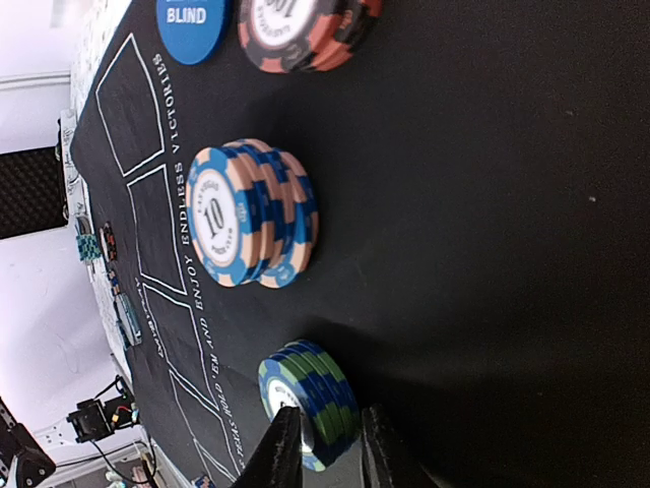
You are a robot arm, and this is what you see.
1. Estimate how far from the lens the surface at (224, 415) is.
It's about 0.182 m away.
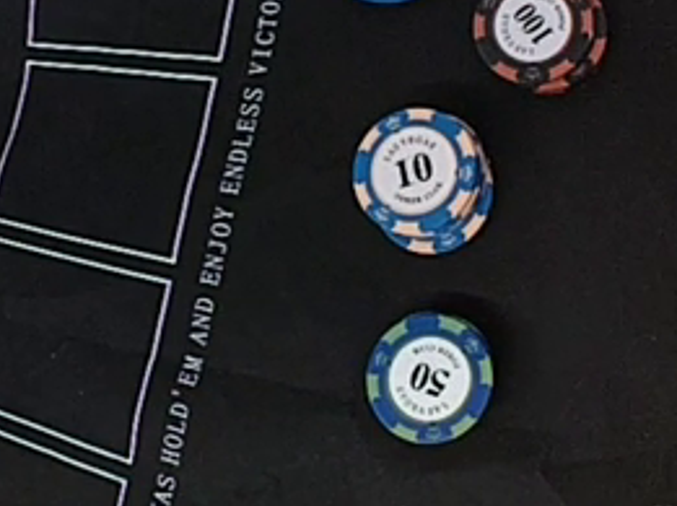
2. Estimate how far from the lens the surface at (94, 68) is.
It's about 0.341 m away.
